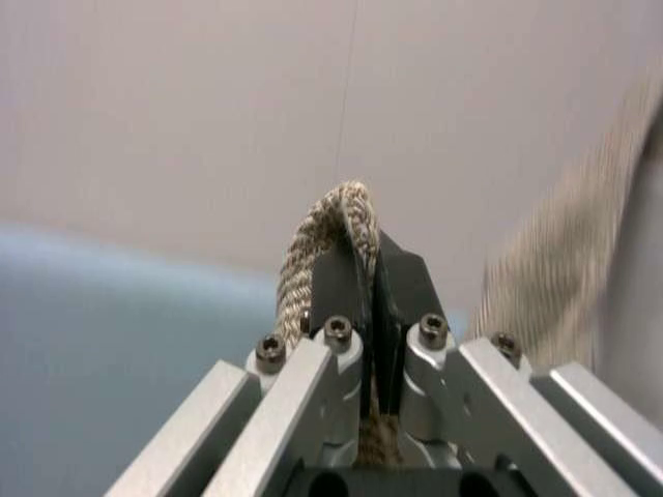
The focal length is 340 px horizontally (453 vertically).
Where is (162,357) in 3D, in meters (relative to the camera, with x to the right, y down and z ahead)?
(-0.189, 0.091, 0.382)

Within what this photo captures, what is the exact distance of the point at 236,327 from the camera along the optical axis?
40.8cm

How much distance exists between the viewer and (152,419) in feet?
1.260

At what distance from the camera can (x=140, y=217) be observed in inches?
22.25

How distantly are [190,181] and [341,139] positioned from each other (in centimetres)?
27.0

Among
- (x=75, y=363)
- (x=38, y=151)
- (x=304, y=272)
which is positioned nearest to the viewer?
(x=304, y=272)

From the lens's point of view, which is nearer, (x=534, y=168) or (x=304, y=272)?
(x=304, y=272)

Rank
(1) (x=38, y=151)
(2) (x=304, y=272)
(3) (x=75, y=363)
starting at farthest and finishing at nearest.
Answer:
(1) (x=38, y=151)
(3) (x=75, y=363)
(2) (x=304, y=272)

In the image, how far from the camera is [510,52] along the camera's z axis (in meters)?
0.646

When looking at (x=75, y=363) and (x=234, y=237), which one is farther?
(x=234, y=237)

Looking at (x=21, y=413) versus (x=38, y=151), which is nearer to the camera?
(x=21, y=413)

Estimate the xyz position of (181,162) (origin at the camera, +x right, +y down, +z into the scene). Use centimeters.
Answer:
(-24.9, -11.3, 57.0)

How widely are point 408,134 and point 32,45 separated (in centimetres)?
63.1

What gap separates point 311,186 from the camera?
1.982 feet

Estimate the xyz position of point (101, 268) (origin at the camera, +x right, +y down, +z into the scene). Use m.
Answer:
(-0.271, 0.016, 0.399)

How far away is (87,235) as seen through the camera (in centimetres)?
55.6

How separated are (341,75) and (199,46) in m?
0.245

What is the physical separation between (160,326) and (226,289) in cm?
8.4

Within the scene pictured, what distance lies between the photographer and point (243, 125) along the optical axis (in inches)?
22.95

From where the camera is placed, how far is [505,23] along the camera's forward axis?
25.27 inches

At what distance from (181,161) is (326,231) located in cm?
50.9

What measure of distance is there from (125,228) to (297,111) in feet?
1.077

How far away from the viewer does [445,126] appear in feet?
2.085
